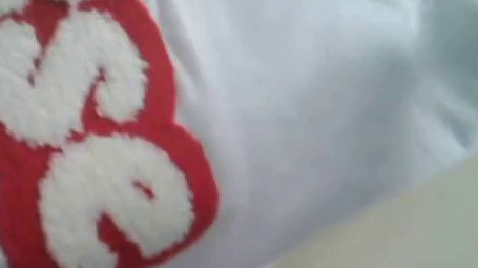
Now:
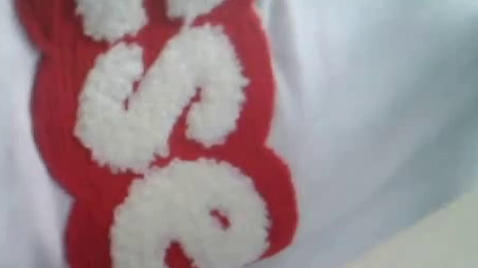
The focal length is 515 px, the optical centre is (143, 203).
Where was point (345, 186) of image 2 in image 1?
out of view
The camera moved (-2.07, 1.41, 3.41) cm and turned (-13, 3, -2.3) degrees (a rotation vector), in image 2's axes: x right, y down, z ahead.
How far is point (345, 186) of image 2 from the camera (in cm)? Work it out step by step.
Same point in image 1: out of view, so can't triangulate
Depth ≈ 16.5 cm
